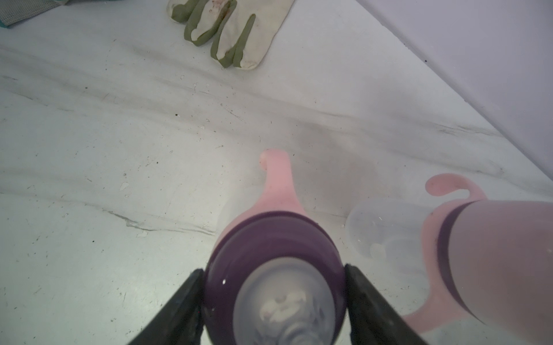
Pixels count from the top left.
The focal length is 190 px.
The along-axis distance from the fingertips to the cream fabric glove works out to 26.4 centimetres.
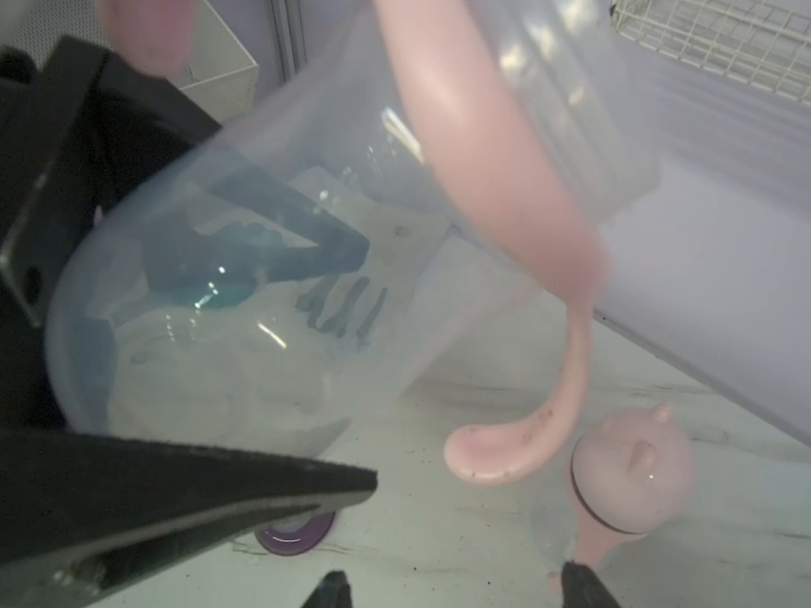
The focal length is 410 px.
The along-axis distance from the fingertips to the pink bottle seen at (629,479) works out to 11.6 centimetres.
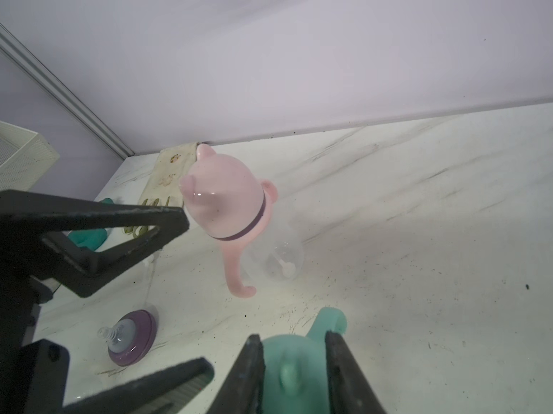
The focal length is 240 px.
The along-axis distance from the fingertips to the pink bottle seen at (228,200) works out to 11.7 centimetres.
